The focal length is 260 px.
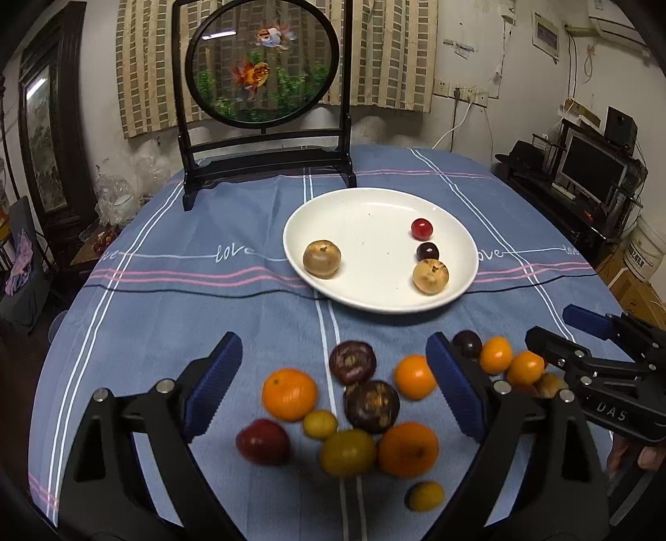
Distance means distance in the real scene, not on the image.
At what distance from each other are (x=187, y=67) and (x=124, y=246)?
359 millimetres

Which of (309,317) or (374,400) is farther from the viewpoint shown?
(309,317)

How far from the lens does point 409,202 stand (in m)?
0.403

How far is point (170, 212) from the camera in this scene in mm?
424

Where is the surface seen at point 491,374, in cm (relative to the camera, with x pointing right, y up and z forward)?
(15.5, -10.8, 19.8)

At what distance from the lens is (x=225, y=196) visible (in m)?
0.462

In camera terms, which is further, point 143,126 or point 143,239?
point 143,126

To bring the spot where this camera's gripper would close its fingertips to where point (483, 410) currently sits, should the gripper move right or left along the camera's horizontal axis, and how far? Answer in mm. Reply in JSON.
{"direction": "right", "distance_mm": 47}

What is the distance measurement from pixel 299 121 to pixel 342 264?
968 mm

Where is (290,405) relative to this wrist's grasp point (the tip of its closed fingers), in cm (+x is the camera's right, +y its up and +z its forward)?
(-3.0, -6.8, 3.5)

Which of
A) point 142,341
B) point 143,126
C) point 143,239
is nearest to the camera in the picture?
point 142,341

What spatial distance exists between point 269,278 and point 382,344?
0.142 meters

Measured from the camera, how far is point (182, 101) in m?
0.368

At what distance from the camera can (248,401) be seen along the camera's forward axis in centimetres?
19.1

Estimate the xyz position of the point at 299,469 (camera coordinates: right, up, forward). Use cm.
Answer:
(-2.5, -15.8, 14.9)

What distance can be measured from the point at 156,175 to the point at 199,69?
0.967 metres

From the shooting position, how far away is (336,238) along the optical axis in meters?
0.357

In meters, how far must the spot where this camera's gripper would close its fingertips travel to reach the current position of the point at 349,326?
0.126

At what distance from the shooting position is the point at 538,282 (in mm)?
290

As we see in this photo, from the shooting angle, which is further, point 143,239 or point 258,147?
point 258,147

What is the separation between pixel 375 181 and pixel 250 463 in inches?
20.38

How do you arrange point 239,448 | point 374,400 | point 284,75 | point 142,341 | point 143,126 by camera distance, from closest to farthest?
1. point 239,448
2. point 374,400
3. point 142,341
4. point 284,75
5. point 143,126

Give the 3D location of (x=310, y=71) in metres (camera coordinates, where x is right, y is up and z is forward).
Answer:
(-0.043, 0.376, 0.395)

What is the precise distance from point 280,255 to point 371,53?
3.322ft

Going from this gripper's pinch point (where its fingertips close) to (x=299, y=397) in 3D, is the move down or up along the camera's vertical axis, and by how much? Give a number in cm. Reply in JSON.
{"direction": "down", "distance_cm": 6.3}

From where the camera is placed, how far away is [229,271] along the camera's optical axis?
307mm

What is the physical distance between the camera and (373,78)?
87.2cm
